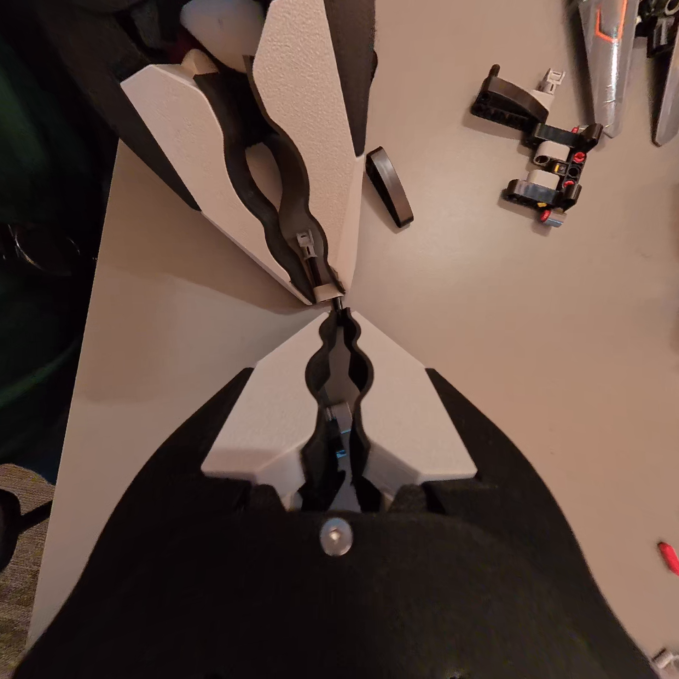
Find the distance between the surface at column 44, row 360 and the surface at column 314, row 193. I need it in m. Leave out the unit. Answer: 0.194
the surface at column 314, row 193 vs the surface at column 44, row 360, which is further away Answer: surface at column 44, row 360
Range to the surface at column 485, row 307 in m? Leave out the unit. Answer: 0.155
